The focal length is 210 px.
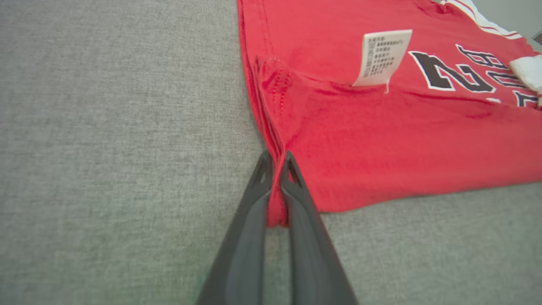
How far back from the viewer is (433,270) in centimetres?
9.5

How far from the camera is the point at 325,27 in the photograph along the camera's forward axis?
0.162m

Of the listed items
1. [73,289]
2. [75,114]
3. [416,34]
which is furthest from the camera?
[416,34]

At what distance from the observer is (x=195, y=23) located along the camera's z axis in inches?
5.37

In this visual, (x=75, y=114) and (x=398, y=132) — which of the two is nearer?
(x=75, y=114)

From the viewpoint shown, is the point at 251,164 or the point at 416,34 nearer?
the point at 251,164

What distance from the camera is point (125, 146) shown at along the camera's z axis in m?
0.091

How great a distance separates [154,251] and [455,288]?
5.41 inches

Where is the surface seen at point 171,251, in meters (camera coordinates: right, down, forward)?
(-0.038, 0.041, 0.078)

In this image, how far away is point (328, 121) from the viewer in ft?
0.380

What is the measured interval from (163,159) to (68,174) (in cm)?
3.7

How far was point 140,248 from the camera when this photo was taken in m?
0.077

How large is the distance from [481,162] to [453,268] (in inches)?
2.87

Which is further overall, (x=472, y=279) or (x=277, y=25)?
(x=277, y=25)

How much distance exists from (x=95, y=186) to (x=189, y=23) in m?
0.113

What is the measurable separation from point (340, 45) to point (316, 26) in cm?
2.6

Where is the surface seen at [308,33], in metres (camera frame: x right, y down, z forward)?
(0.028, -0.084, 0.154)

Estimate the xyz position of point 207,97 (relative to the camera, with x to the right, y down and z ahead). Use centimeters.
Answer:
(-3.4, -2.6, 11.1)

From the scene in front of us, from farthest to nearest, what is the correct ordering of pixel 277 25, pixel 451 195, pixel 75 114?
1. pixel 277 25
2. pixel 451 195
3. pixel 75 114

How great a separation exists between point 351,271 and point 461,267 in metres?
0.062

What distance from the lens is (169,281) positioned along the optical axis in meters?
0.075

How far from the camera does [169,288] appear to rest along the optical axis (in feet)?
0.242

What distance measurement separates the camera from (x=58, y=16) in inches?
4.72
